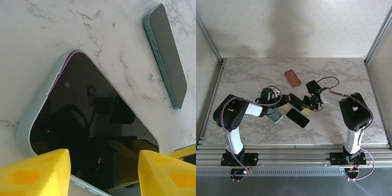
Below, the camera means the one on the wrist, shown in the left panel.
**Question:** How far does the hand need to go straight ahead to be even with the pale case seen at (23, 131) (inches)?
**Answer:** around 0.3 inches

**Question:** Depth estimate for the phone seen at (89, 116), please. (in inches)
**Answer:** around 5.0 inches

**Question:** If I wanted my jaws lined up with the phone seen at (89, 116), how far would I slide sideways (inches)?
**Answer:** left: 0.4 inches

**Question:** Verify: TCP axis passes within 1 inch of the pale case seen at (23, 131). (yes/no)
**Answer:** no

